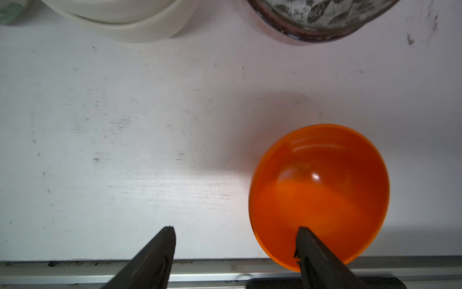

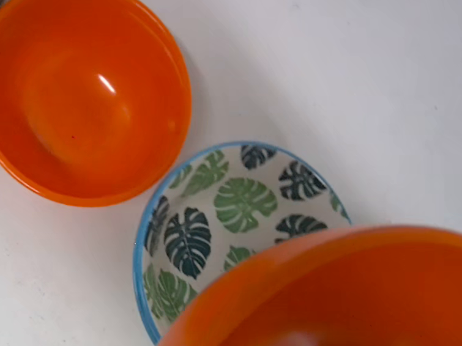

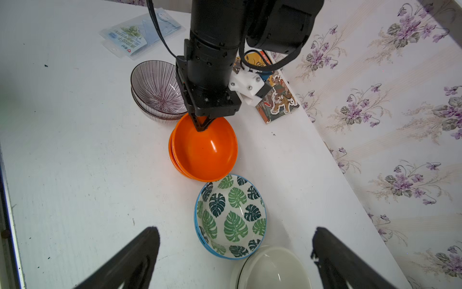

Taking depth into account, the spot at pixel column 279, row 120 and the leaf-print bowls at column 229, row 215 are 12.6 inches apart.
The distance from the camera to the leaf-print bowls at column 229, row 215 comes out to 11.9 inches.
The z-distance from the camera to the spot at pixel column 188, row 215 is 11.5 inches.
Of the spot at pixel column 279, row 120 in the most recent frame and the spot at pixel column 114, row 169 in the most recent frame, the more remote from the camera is the spot at pixel column 279, row 120 in the most recent frame.
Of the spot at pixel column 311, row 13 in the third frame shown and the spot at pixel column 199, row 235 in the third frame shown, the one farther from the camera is the spot at pixel column 199, row 235 in the third frame shown.
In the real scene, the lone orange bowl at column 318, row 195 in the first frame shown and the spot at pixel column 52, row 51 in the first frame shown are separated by 10.8 inches, point to point.
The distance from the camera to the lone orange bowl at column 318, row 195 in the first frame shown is 6.5 inches.
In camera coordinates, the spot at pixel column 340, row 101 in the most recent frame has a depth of 21.0 inches.
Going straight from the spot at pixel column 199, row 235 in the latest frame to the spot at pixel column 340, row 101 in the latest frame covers 22.1 inches.
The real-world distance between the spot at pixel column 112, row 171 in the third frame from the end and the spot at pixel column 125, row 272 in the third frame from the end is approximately 4.9 inches.
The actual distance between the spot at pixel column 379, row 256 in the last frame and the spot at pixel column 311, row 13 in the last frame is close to 24.7 inches.
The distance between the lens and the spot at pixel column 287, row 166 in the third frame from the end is 6.3 inches.
